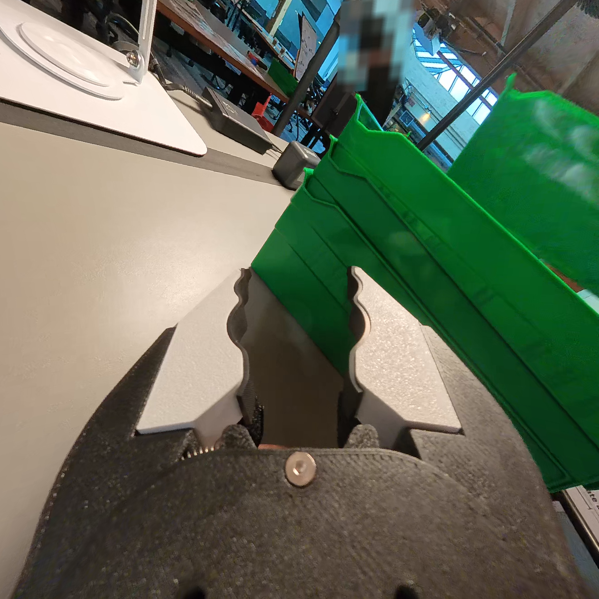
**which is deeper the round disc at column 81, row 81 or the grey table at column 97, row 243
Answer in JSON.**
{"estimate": "round disc"}

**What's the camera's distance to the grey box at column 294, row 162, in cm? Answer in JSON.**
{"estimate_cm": 40.6}

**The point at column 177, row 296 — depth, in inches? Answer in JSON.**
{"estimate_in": 6.7}

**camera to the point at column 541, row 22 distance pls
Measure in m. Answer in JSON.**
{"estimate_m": 1.028}

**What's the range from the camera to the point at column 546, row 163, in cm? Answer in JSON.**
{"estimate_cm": 23.4}

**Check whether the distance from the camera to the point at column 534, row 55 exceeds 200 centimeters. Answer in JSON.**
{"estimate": true}

